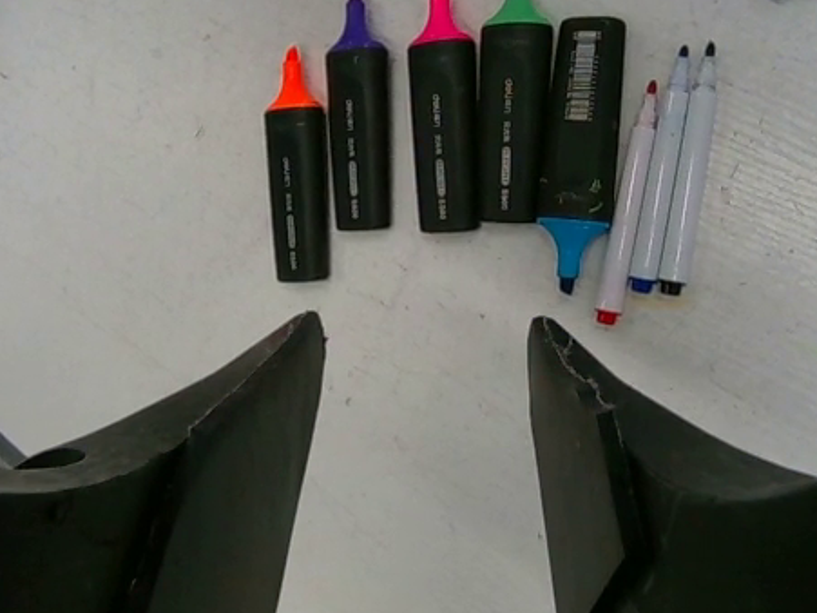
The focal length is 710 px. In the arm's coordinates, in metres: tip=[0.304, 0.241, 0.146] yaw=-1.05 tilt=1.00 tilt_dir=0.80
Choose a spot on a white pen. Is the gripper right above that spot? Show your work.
White pen: pixel (616, 272)
Going straight down, the gripper lands at: (569, 317)
Error right in the image ≈ 0.020 m
Error up in the image ≈ 0.016 m
Image right, in the arm's axes = (cos(yaw), sin(yaw)) = (cos(-1.05), sin(-1.05)) = (0.498, -0.867)
Image up, in the arm's axes = (-sin(yaw), cos(yaw)) = (0.867, 0.498)
Move = error right × image right + error up × image up = 0.020 × (0.498, -0.867) + 0.016 × (0.867, 0.498) = (0.024, -0.009) m
Target = tip + move = (0.304, 0.241) + (0.024, -0.009) = (0.328, 0.232) m
Length of the move = √(0.024² + (-0.009)²) = 0.026 m
Lined up (within 0.02 m)? 0.026 ≥ 0.02, so no
